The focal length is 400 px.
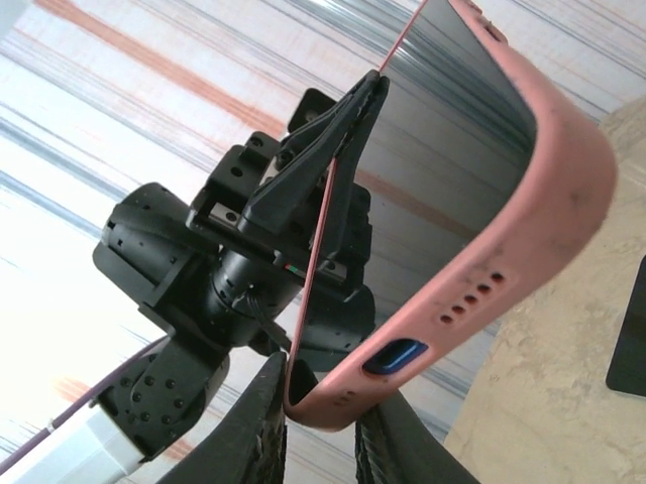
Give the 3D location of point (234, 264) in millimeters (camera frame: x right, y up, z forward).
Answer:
(-49, -14, 227)

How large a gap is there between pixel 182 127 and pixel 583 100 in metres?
0.659

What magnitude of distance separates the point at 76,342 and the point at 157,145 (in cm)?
34.3

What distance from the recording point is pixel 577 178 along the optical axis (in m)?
0.049

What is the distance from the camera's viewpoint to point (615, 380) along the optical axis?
0.357m

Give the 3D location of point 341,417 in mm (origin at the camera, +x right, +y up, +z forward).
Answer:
(4, -35, 78)

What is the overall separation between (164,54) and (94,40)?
0.395 feet

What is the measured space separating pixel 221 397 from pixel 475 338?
0.427m

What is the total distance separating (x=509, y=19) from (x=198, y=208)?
59.0cm

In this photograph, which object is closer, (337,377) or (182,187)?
(337,377)

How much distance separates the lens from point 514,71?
0.065m

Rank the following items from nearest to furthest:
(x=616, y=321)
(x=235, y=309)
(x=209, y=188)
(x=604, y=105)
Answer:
(x=209, y=188)
(x=235, y=309)
(x=616, y=321)
(x=604, y=105)

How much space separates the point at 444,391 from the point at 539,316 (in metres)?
0.214

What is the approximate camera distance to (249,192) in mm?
203

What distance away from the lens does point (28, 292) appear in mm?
628

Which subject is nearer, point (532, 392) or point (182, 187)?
point (532, 392)

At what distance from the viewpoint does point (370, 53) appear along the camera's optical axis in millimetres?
698

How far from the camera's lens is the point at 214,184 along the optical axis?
19.9 cm

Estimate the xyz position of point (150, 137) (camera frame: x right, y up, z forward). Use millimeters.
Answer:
(-285, 171, 665)

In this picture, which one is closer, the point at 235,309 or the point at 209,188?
the point at 209,188

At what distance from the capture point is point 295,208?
18.0 cm

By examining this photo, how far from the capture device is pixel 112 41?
67.7cm

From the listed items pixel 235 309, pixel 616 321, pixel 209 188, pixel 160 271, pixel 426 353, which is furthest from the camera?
pixel 616 321
